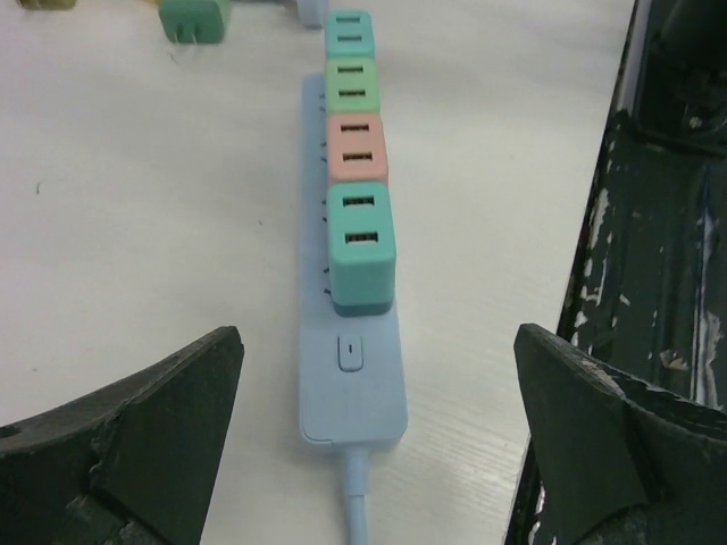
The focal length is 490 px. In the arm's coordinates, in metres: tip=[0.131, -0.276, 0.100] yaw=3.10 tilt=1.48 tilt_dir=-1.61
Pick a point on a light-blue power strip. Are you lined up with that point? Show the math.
Light-blue power strip: at (353, 392)
Spot straight below the gripper: (379, 403)
Error right in the picture ≈ -0.010 m
Error up in the picture ≈ 0.005 m
Picture right, in the arm's axes = (cos(yaw), sin(yaw)) = (cos(3.10), sin(3.10)) = (-0.999, 0.042)
Picture up, in the arm's axes = (-sin(yaw), cos(yaw)) = (-0.042, -0.999)
Move = error right · picture right + error up · picture up = -0.010 · (-0.999, 0.042) + 0.005 · (-0.042, -0.999) = (0.010, -0.005) m
Goal = tip + move = (0.131, -0.276) + (0.010, -0.005) = (0.141, -0.281) m
Length of the move = √(0.010² + (-0.005)²) = 0.011 m
Lined up (within 0.02 m)? 0.011 < 0.02, so yes
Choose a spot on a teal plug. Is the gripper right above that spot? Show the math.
Teal plug: at (359, 246)
Spot straight below the gripper: (379, 403)
Error right in the picture ≈ -0.007 m
Error up in the picture ≈ 0.044 m
Picture right, in the arm's axes = (cos(yaw), sin(yaw)) = (cos(3.10), sin(3.10)) = (-0.999, 0.042)
Picture up, in the arm's axes = (-sin(yaw), cos(yaw)) = (-0.042, -0.999)
Move = error right · picture right + error up · picture up = -0.007 · (-0.999, 0.042) + 0.044 · (-0.042, -0.999) = (0.005, -0.044) m
Goal = tip + move = (0.131, -0.276) + (0.005, -0.044) = (0.136, -0.320) m
Length of the move = √(0.005² + (-0.044)²) = 0.044 m
Lined up (within 0.02 m)? 0.044 ≥ 0.02, so no
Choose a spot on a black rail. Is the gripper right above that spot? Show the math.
Black rail: at (691, 284)
Spot straight below the gripper: (379, 403)
Error right in the picture ≈ 0.170 m
Error up in the picture ≈ 0.074 m
Picture right, in the arm's axes = (cos(yaw), sin(yaw)) = (cos(3.10), sin(3.10)) = (-0.999, 0.042)
Picture up, in the arm's axes = (-sin(yaw), cos(yaw)) = (-0.042, -0.999)
Move = error right · picture right + error up · picture up = 0.170 · (-0.999, 0.042) + 0.074 · (-0.042, -0.999) = (-0.173, -0.067) m
Goal = tip + move = (0.131, -0.276) + (-0.173, -0.067) = (-0.042, -0.343) m
Length of the move = √((-0.173)² + (-0.067)²) = 0.186 m
Lined up (within 0.02 m)? 0.186 ≥ 0.02, so no
